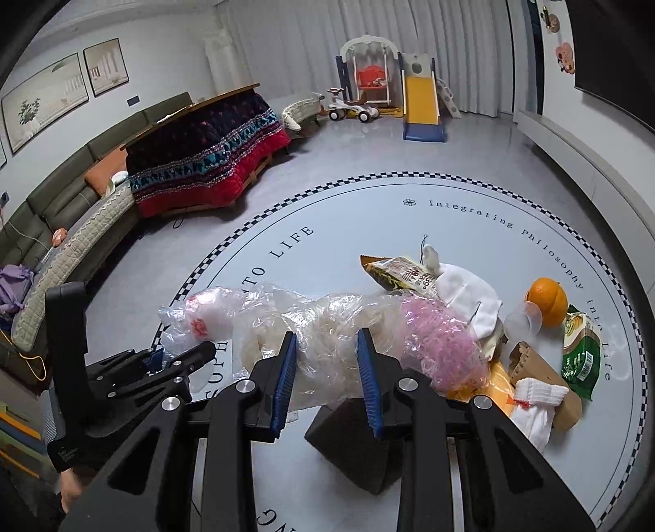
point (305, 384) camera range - 4.7 in
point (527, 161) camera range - 56.9 in
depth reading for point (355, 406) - 6.9 in
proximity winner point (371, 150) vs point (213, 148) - Point (213, 148)
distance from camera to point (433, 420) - 2.3 in
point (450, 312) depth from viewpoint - 7.0 in
